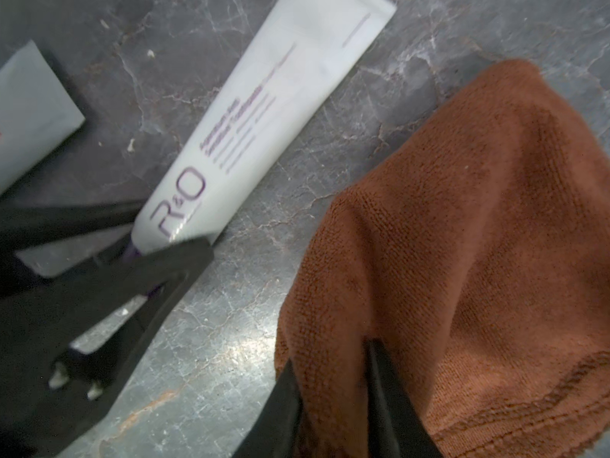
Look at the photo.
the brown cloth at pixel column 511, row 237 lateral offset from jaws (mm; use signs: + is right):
+75
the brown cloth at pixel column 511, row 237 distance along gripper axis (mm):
36
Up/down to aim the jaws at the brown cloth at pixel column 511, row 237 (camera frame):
up
